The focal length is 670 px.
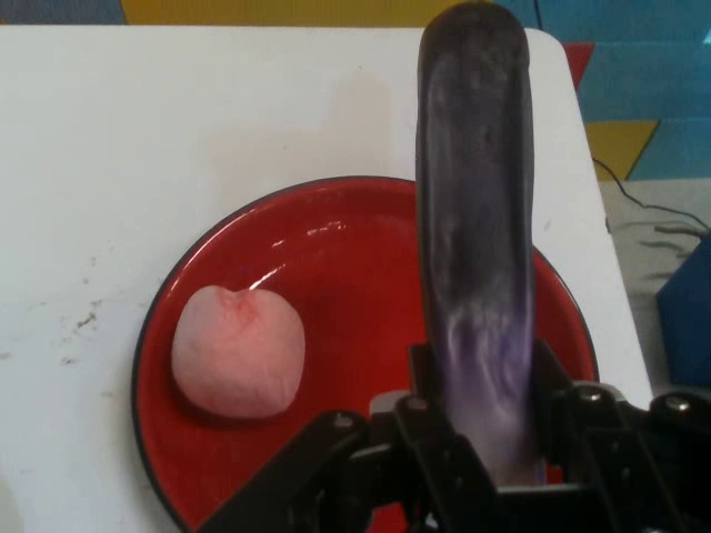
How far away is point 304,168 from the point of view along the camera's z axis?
18.25 inches

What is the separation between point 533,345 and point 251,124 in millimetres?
350

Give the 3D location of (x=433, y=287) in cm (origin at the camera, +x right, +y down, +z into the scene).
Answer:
(2.1, 0.6, 17.9)

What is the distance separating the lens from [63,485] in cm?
35.6

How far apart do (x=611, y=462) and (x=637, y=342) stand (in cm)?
32.4

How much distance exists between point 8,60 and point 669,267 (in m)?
1.030

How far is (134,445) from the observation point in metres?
0.367

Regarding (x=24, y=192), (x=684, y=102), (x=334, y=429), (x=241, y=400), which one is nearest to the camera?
(x=334, y=429)

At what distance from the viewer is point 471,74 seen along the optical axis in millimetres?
186

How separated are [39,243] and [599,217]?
36.3 centimetres

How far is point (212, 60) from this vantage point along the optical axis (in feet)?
1.677

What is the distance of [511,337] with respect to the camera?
0.174 meters

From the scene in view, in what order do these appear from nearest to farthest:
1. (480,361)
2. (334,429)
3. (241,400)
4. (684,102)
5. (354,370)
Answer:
(334,429)
(480,361)
(241,400)
(354,370)
(684,102)

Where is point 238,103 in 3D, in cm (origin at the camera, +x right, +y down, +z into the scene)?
(-8.6, -11.8, 49.0)

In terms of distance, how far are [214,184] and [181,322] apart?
0.447 feet

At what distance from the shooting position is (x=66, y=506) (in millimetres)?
350

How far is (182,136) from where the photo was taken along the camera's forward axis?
1.553 ft

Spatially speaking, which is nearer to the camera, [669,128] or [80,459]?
[80,459]

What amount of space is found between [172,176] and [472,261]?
1.062 feet

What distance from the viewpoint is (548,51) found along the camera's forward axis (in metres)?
0.529

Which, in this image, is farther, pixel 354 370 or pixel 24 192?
pixel 24 192

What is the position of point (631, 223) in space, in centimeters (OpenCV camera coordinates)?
(48.5, -7.4, 119.5)

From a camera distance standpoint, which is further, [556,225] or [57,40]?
[57,40]
